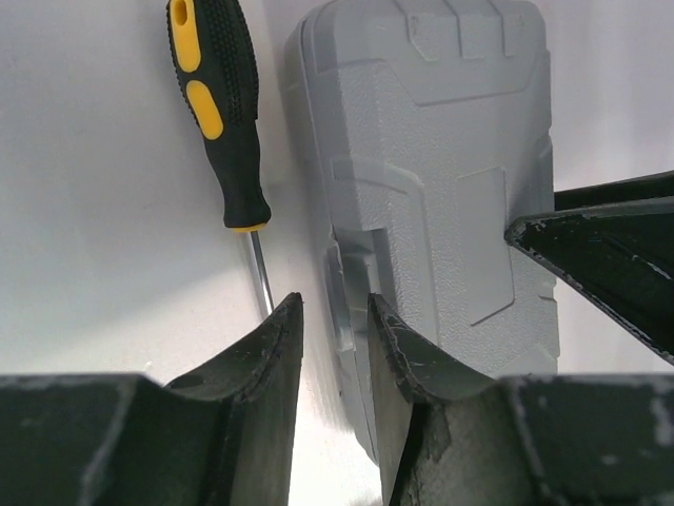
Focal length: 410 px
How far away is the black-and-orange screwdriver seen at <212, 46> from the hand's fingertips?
roughly 0.093 m
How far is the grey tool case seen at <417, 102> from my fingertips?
roughly 0.078 m
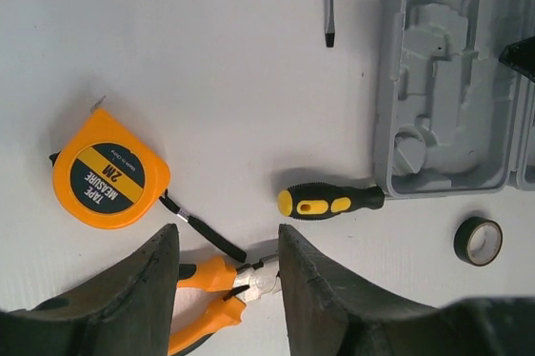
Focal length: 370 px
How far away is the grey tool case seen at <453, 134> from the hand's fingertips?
roughly 0.230 m
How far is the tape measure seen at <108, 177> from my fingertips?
roughly 0.093 m
